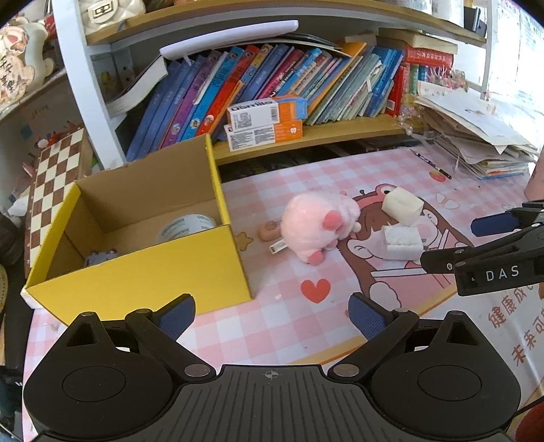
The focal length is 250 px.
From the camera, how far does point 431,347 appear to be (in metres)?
0.06

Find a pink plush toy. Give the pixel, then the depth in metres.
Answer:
[319,223], 0.267 metres

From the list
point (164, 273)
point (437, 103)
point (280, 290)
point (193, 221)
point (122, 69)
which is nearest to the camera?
point (164, 273)

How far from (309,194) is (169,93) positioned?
1.113 feet

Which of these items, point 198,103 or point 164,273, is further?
point 198,103

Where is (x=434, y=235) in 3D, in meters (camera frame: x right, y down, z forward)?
(0.239, 0.001, 0.321)

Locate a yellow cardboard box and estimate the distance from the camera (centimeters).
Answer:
(142, 269), 19.9 centimeters

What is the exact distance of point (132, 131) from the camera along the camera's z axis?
42.7 centimetres

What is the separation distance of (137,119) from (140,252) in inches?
14.74

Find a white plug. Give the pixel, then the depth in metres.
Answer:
[403,242], 0.284 metres

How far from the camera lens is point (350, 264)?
11.96 inches

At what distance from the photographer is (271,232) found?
339mm

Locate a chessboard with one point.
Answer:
[51,190]

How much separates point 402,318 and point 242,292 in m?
0.20

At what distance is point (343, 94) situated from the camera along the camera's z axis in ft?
1.59

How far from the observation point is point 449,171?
436mm

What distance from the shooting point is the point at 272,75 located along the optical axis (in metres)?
0.43

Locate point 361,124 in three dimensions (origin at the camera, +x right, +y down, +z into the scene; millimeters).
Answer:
(201, -252, 515)

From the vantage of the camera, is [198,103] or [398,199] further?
[198,103]

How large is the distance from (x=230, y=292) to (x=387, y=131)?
486 mm

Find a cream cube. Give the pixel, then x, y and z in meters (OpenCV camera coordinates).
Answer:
(403, 205), at (0.189, -0.043, 0.333)

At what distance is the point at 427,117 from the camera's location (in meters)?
0.49
